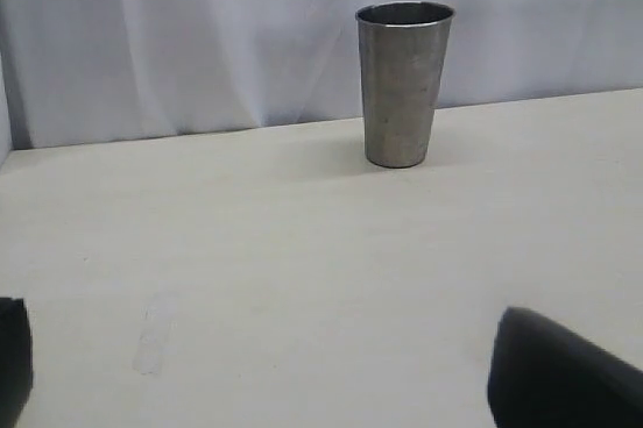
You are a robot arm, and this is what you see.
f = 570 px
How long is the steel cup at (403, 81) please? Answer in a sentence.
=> The maximum extent of the steel cup at (403, 81) is roughly 159 millimetres.
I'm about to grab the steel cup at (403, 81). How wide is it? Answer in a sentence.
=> Edge to edge, the steel cup at (403, 81) spans 71 millimetres.
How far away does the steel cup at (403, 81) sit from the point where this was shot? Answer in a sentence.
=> From the viewpoint of this photo, the steel cup at (403, 81) is 512 millimetres away.
